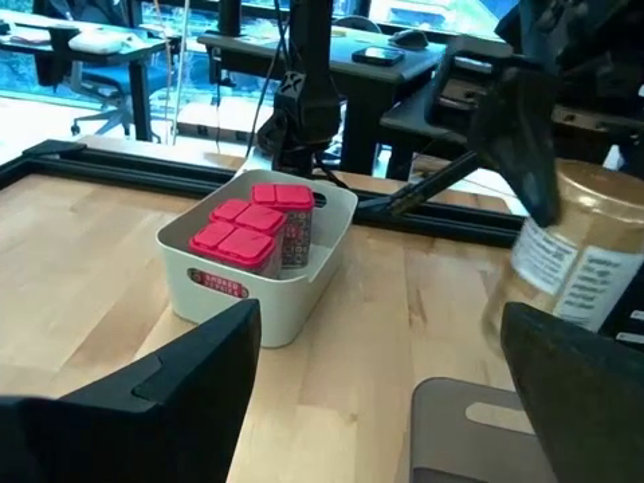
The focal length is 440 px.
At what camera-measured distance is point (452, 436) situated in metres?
0.279

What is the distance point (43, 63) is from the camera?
8.835ft

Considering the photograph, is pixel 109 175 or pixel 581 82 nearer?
pixel 581 82

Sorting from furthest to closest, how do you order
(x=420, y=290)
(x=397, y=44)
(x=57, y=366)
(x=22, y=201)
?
1. (x=397, y=44)
2. (x=22, y=201)
3. (x=420, y=290)
4. (x=57, y=366)

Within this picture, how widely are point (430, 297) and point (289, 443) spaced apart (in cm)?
23.7

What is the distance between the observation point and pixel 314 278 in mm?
375

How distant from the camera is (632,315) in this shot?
602 mm

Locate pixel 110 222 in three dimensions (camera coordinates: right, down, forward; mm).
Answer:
(-255, -23, 528)

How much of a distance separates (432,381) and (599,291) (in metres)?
0.108

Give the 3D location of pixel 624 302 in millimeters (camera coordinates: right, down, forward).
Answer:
(425, 86, 595)

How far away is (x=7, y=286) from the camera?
1.353ft

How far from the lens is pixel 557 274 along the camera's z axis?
217 mm

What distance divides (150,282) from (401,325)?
256 mm

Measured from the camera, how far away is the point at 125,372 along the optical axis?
6.9cm

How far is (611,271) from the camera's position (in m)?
0.208

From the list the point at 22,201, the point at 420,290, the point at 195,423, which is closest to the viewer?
the point at 195,423

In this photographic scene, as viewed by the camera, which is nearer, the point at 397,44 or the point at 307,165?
the point at 307,165

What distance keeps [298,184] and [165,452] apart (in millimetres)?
431

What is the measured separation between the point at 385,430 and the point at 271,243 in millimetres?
175

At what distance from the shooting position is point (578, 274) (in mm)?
212

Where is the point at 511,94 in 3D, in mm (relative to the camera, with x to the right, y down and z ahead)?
(101, -78, 229)

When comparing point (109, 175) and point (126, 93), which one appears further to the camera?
point (126, 93)

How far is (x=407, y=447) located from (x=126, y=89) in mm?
3074
